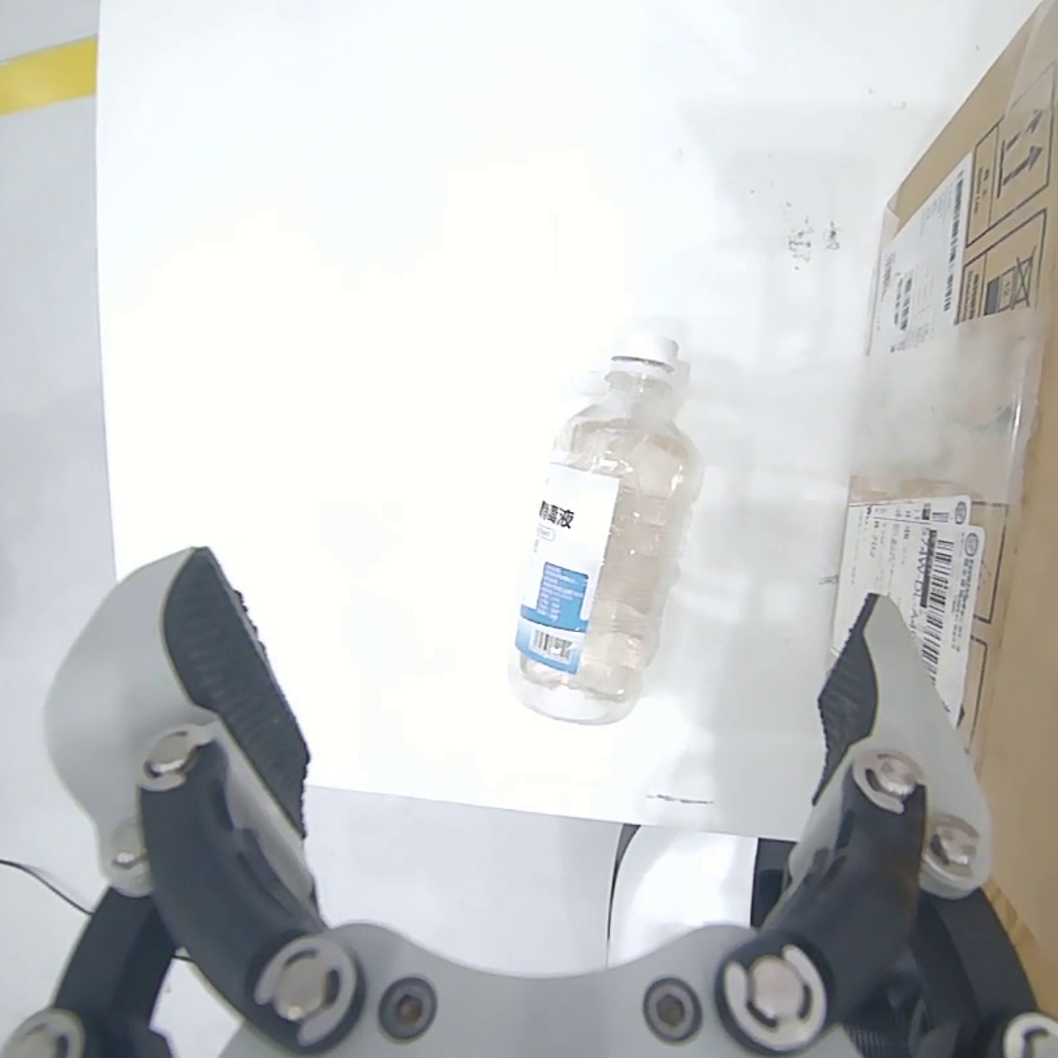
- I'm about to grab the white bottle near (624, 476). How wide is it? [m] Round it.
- 0.07 m
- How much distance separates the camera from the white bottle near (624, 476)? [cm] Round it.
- 28 cm
